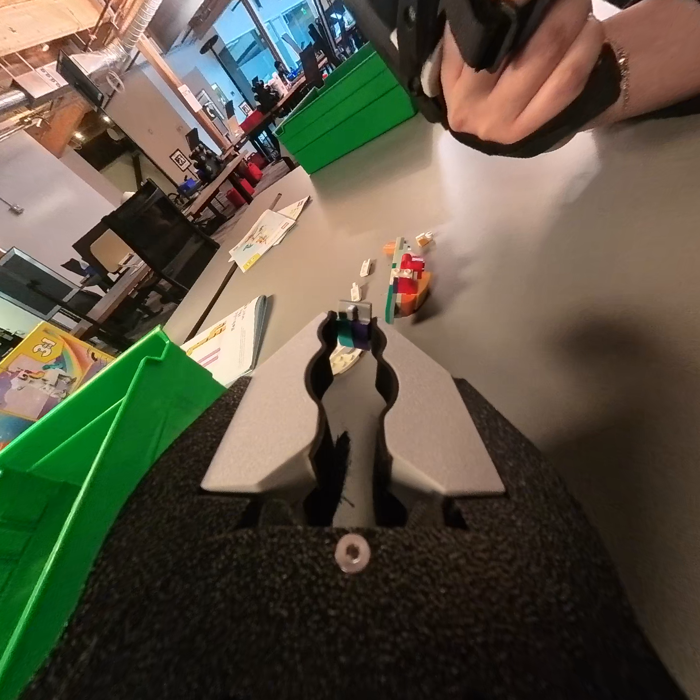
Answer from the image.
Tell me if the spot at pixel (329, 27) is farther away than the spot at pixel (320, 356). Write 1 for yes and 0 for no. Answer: 1
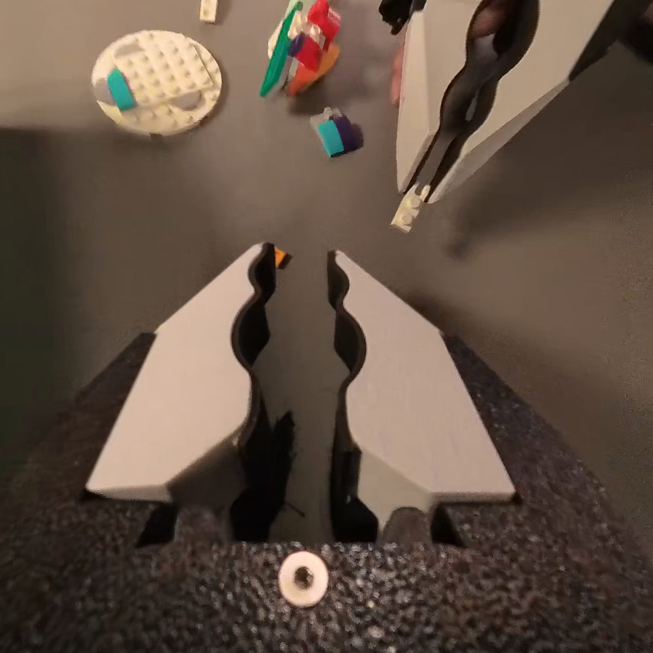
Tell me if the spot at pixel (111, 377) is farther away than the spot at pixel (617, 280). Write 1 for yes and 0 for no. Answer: 0
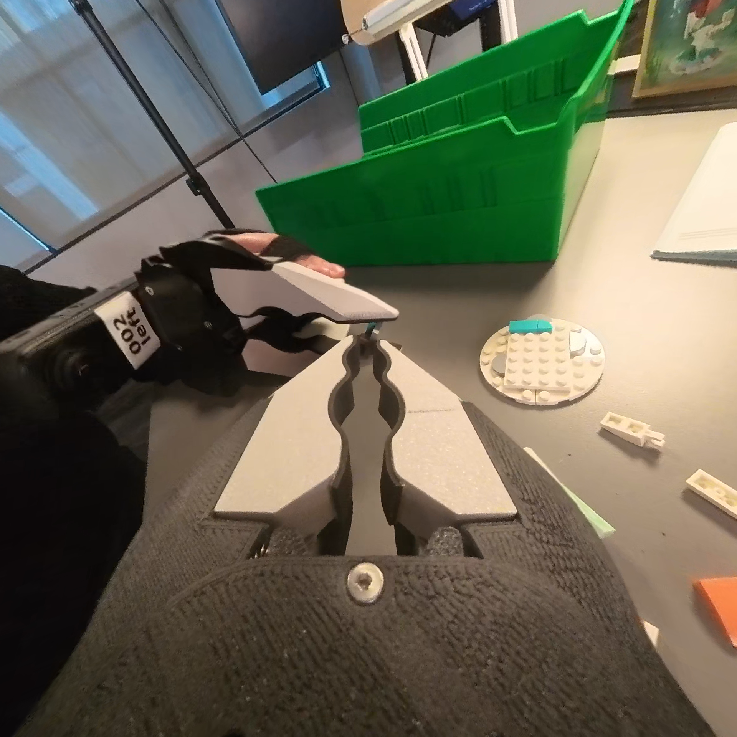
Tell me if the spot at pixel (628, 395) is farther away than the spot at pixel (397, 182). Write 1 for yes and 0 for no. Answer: 0
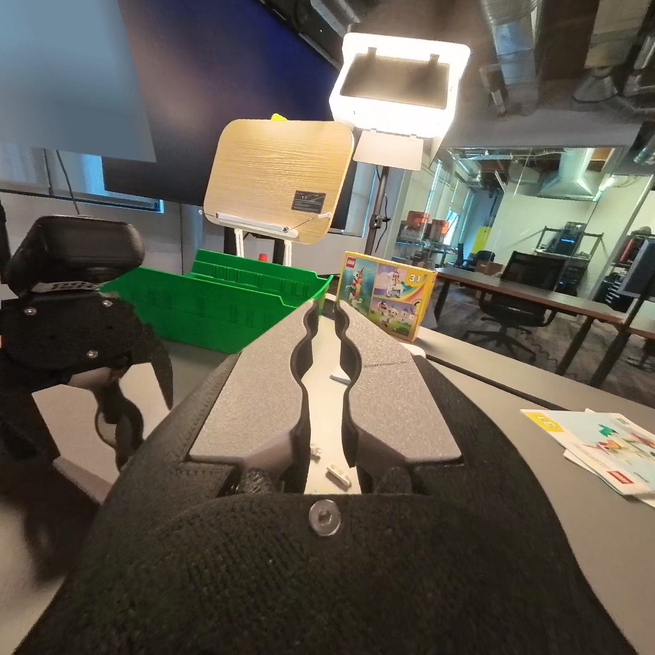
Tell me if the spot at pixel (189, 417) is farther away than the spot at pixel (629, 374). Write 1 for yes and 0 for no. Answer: 0
